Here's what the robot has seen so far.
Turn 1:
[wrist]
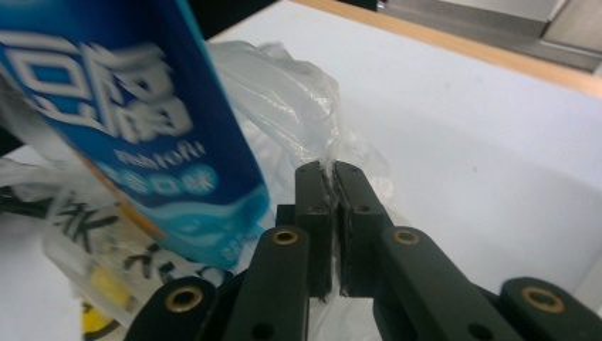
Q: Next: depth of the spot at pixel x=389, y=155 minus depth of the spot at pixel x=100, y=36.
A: roughly 16.2 cm
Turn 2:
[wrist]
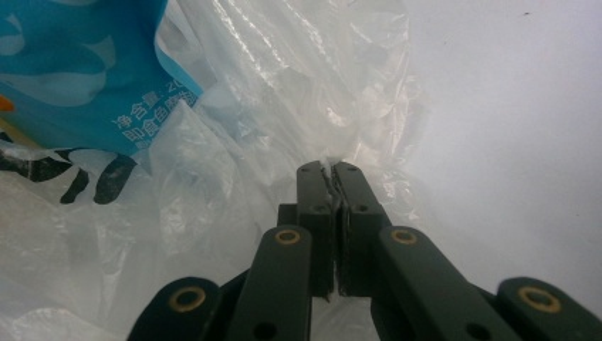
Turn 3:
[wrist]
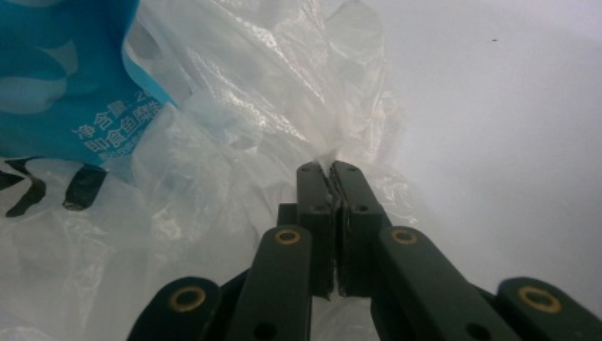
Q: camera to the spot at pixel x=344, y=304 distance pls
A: roughly 8.0 cm
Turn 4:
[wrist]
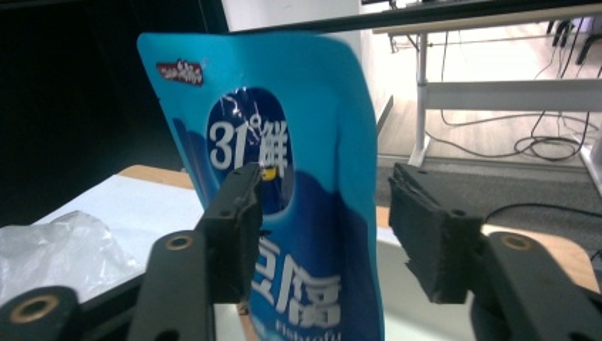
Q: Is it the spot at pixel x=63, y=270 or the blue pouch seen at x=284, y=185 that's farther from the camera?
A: the spot at pixel x=63, y=270
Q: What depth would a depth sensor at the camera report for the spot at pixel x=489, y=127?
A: roughly 183.8 cm
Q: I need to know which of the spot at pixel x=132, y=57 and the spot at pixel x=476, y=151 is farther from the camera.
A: the spot at pixel x=476, y=151
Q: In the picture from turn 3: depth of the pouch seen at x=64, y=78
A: roughly 8.2 cm
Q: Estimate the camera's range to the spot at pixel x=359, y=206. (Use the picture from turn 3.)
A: roughly 7.8 cm
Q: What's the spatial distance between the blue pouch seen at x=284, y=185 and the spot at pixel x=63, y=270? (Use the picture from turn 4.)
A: roughly 28.5 cm
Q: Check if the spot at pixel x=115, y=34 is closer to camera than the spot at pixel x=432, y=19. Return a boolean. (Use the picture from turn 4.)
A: false
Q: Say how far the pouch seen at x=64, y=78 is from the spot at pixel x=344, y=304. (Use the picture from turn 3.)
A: roughly 9.5 cm
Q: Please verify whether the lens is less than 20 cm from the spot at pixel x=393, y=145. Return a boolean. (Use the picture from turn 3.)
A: true
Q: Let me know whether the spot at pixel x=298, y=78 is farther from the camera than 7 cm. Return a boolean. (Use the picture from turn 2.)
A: true
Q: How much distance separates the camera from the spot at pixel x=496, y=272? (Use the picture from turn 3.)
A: roughly 10.2 cm
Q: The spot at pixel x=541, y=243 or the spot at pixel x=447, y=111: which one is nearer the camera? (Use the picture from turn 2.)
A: the spot at pixel x=541, y=243
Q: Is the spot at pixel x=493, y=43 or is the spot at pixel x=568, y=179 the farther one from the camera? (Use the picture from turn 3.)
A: the spot at pixel x=493, y=43
